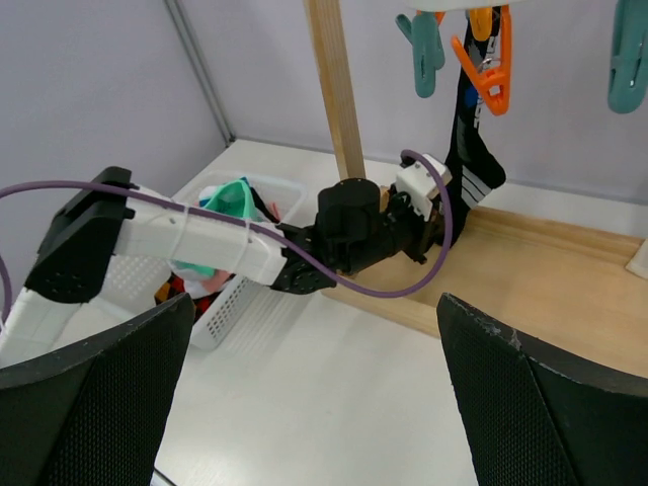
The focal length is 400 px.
**how far left-right is the teal plastic peg at x=629, y=65 relative to the hand
[cm] Answer in a sentence.**
With respect to the gripper tips, the lateral displacement of the teal plastic peg at x=629, y=65 is 16 cm to the right.

**Along the line the hand is pointing, how far ahead of the fingertips does the teal plastic peg at x=629, y=65 lie, in cm? Answer in a sentence.**
Moving straight along its axis, the tool tip reaches the level of the teal plastic peg at x=629, y=65 after 12 cm.

